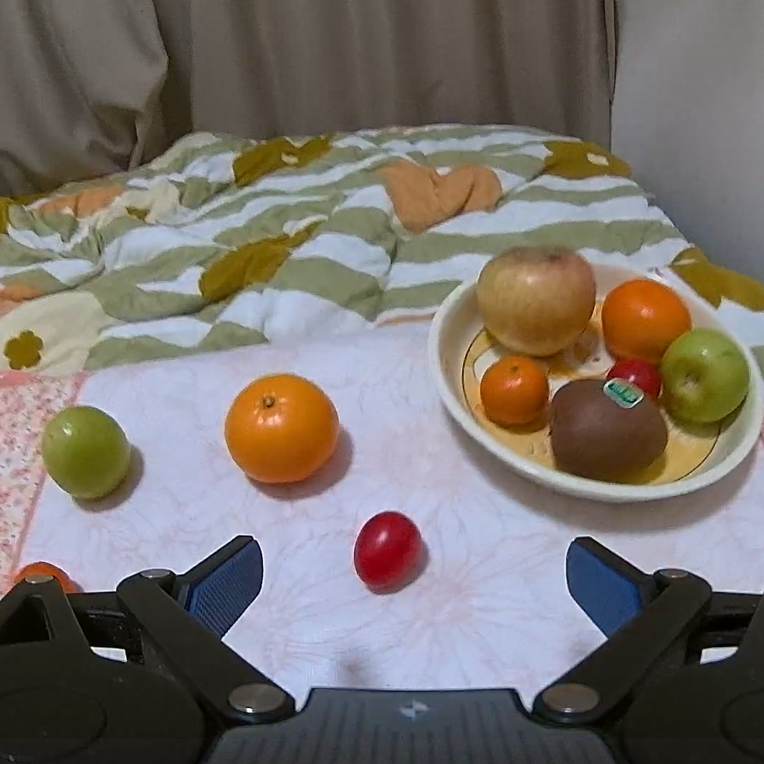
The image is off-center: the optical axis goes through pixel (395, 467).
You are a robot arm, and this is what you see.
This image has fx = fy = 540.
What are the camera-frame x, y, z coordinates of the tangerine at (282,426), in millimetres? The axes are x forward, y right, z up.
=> (252, -61, -5)
